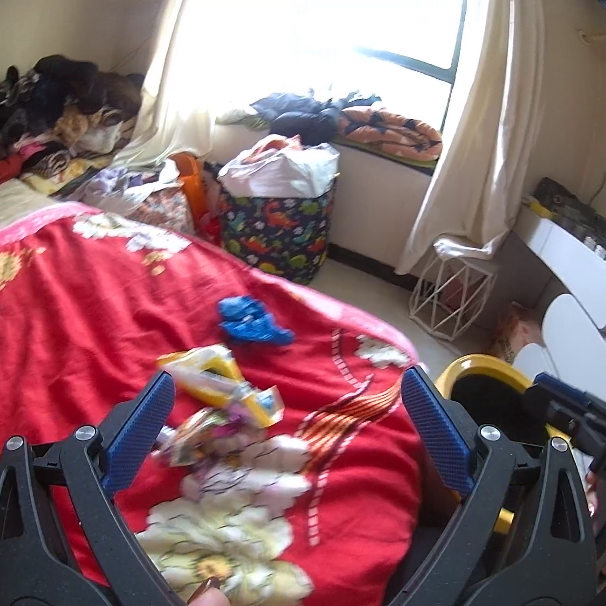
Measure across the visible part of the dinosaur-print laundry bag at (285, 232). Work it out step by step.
True span ≈ 50.1 cm
Edges: (222, 237), (328, 230)
Span in pixels = √((328 - 222)² + (237 - 230)²) = 106 px
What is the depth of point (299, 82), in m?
1.438
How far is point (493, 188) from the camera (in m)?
0.897
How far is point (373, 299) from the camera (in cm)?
140.2
